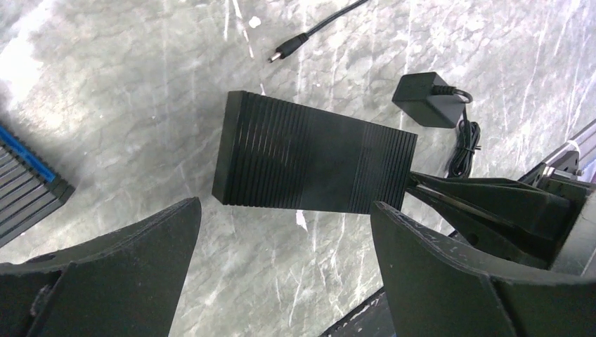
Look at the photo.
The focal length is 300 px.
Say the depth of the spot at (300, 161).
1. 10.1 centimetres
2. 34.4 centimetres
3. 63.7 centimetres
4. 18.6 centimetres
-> 4. 18.6 centimetres
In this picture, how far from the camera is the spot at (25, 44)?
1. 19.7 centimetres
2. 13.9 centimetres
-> 2. 13.9 centimetres
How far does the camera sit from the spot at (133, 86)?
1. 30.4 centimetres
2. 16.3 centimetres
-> 2. 16.3 centimetres
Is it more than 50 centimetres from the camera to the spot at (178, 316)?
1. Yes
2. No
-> 2. No
